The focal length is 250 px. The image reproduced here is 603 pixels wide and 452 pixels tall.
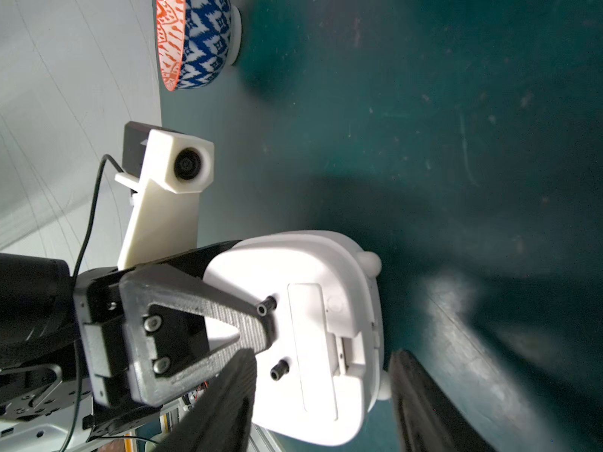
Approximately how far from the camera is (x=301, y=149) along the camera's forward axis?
0.182 metres

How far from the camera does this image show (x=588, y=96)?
0.233 ft

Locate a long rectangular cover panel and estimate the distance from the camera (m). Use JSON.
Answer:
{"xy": [313, 351], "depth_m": 0.110}

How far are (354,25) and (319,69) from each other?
0.105 feet

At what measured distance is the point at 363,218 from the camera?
142 millimetres

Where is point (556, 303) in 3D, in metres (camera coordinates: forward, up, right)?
(0.080, -0.024, 0.085)

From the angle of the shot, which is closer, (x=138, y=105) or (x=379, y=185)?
(x=379, y=185)

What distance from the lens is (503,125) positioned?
88 mm

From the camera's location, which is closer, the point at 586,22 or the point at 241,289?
the point at 586,22

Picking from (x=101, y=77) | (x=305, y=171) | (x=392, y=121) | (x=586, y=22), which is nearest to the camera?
(x=586, y=22)

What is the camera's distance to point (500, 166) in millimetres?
90

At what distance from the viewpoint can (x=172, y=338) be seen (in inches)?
5.25

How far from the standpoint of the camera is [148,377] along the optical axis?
0.134 meters

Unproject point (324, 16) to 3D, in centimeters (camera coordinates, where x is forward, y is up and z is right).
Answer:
(15.7, 12.3, 1.5)

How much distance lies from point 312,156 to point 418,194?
8.0 centimetres

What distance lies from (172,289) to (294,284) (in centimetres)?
6.0

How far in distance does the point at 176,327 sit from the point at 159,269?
2.9 centimetres

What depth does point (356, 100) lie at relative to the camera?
0.462 ft
